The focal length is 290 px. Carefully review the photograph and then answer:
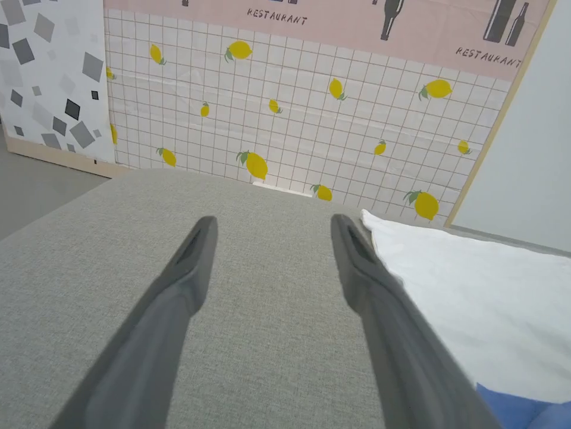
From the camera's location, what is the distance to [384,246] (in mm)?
408

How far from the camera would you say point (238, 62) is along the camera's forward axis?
88.5cm

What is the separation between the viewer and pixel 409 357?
7.3 centimetres

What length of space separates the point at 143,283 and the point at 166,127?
881mm

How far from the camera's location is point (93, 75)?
3.136ft

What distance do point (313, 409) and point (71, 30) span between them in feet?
4.140

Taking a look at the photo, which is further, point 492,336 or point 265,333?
point 492,336

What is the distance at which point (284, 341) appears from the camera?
0.850 feet

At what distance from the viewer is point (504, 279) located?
15.54 inches

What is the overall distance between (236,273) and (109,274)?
0.130 meters

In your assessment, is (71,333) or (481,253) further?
(481,253)

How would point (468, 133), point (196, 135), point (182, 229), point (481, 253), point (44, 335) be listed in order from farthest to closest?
point (196, 135), point (468, 133), point (481, 253), point (182, 229), point (44, 335)

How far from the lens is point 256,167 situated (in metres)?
1.043

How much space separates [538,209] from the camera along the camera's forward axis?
1.137 meters

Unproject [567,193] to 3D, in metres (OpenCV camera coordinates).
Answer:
(1.025, -0.077, 1.094)

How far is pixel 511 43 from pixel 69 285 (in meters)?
1.078

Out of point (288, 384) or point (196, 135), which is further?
point (196, 135)

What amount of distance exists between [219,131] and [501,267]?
86.6 cm

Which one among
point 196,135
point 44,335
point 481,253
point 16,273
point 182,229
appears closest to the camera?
point 44,335

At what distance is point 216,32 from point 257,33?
0.130 metres

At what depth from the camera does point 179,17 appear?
842 mm

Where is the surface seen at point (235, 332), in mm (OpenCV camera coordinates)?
(-44, 104, 259)

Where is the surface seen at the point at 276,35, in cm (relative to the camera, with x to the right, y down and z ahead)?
(-2.5, -52.4, 83.5)
